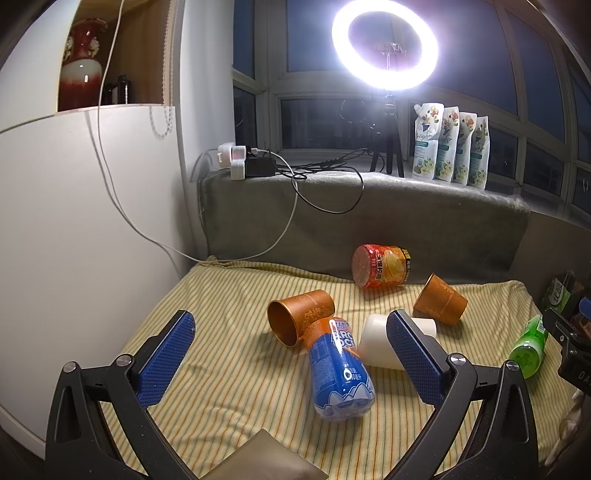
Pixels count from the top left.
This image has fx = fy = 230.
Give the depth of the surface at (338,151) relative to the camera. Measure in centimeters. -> Approx. 113.1 centimeters
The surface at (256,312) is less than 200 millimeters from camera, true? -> Nope
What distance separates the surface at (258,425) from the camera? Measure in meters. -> Approx. 0.199 meters
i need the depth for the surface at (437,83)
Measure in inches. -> Approx. 31.2 inches
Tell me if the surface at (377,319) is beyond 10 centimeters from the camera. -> Yep
